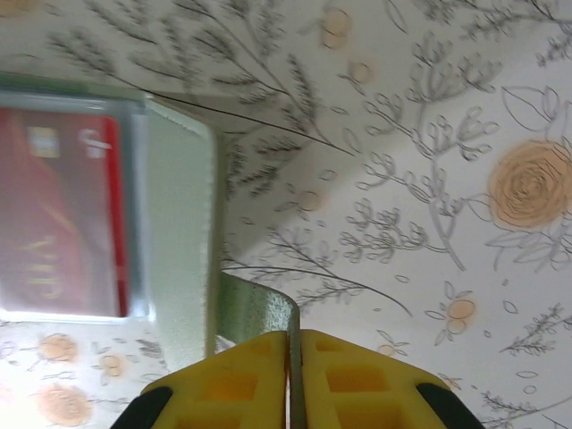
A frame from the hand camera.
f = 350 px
Let me know the depth of point (438,374). Measure in inches. No need to be exact. Digits only. 7
Let me know the depth of point (223,270). Measure in inches. No need to be exact. Digits only. 6
Let me know the depth of point (298,156). Measure in inches. No need to be exact. Digits only. 6
